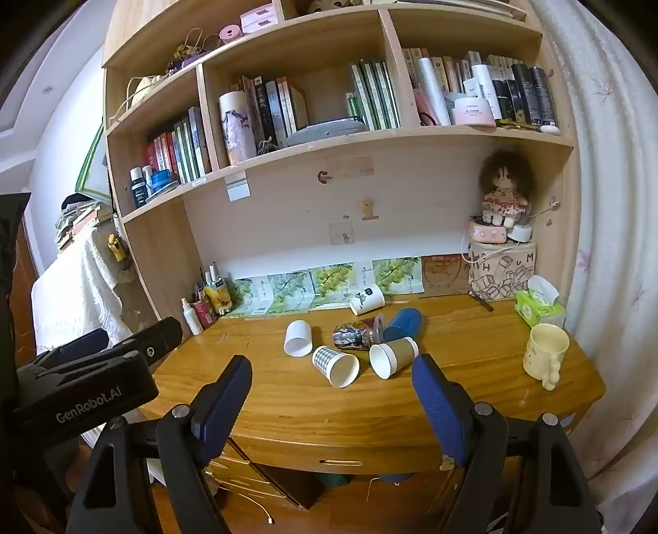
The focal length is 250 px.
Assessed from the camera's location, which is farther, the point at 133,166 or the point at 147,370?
the point at 133,166

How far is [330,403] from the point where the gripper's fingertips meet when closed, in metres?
0.370

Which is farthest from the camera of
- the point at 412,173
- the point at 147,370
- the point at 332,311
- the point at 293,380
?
the point at 332,311

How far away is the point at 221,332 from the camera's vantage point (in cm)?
76.9

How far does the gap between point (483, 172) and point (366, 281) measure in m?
0.521

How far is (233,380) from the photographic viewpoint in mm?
92

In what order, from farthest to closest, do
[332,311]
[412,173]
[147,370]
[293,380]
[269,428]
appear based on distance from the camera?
[332,311], [412,173], [293,380], [269,428], [147,370]

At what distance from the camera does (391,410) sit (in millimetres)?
410

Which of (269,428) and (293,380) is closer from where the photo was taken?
(269,428)

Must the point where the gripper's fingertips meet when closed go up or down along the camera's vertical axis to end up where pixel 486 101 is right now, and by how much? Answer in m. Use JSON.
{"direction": "up", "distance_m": 0.372}

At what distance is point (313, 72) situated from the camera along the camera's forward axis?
0.530 metres

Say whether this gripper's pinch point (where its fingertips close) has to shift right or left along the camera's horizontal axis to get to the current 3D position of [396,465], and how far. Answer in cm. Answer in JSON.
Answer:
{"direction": "right", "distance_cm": 12.1}

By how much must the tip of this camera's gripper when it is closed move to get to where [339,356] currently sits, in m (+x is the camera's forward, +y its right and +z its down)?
(0.339, 0.011, 0.089)

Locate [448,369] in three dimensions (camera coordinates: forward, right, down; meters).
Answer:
(0.464, 0.237, 0.162)

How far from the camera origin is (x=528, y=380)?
0.366m

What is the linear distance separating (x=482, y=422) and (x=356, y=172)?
721 mm

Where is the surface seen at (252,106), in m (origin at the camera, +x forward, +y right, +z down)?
(0.459, -0.191, -0.435)

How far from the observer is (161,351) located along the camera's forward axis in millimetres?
111

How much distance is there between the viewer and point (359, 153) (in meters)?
0.646

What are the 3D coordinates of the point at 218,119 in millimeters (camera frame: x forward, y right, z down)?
(406, -244, -362)

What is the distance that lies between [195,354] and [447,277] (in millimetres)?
838

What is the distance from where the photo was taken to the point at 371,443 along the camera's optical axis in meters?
0.357

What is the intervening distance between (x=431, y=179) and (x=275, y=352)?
2.126 feet

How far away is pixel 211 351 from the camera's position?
68.1 centimetres

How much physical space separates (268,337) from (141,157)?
723 mm

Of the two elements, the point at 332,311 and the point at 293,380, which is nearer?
the point at 293,380

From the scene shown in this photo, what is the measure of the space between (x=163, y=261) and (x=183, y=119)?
0.452 metres
